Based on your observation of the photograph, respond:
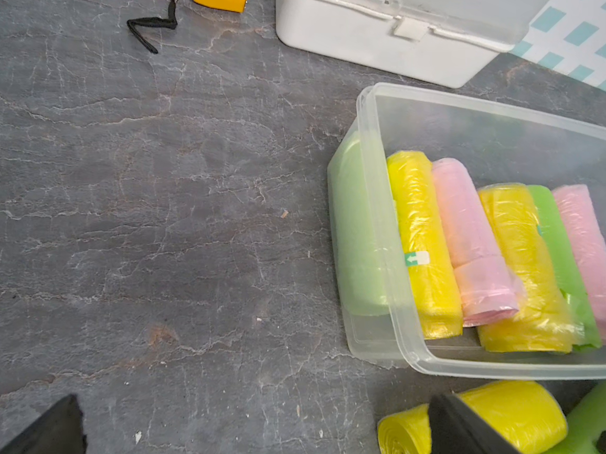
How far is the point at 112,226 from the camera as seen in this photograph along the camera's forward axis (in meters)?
0.250

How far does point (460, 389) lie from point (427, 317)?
0.085 metres

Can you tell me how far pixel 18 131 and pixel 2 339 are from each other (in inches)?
5.91

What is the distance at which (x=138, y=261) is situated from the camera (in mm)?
249

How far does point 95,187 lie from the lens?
25.5cm

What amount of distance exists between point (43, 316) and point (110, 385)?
0.063 m

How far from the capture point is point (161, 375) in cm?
23.0

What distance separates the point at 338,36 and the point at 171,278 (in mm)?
293

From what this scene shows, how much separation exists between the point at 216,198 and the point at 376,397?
0.196 m

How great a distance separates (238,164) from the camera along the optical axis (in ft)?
1.030

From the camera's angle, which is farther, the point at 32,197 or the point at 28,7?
the point at 28,7

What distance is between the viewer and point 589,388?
376 millimetres

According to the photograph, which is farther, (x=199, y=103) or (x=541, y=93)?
(x=541, y=93)

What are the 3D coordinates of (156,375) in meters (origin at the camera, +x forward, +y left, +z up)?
(0.229, 0.100, -0.094)

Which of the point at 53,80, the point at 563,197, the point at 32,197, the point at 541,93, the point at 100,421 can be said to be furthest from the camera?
the point at 541,93

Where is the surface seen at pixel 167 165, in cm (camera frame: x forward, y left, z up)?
(28.6, 11.7, 5.0)

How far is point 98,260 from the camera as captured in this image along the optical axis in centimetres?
23.8

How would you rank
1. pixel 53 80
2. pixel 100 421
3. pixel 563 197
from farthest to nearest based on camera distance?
pixel 563 197
pixel 53 80
pixel 100 421

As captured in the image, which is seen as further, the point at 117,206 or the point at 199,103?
the point at 199,103

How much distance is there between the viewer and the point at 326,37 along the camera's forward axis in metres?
0.383

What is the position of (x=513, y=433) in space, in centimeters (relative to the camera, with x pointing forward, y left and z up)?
(26.8, -14.2, -13.3)

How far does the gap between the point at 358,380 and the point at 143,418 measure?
0.523ft

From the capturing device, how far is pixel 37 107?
0.848ft
